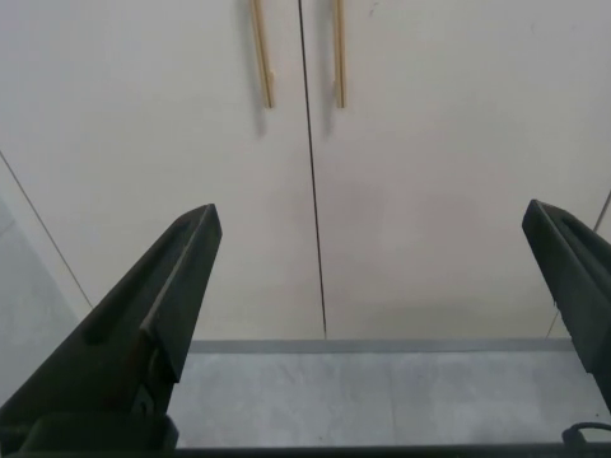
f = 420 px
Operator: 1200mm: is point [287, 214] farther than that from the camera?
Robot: no
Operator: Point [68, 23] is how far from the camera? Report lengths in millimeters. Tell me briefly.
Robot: Point [68, 23] is at a depth of 471mm.
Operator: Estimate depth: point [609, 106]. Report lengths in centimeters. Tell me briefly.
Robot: Point [609, 106] is at a depth of 46.5cm.
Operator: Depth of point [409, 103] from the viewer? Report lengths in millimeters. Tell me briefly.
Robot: Along the camera's viewing axis, point [409, 103] is 485mm out.
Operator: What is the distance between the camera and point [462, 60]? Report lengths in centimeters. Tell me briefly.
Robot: Point [462, 60] is at a depth of 45.0cm.
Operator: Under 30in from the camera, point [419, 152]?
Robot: yes
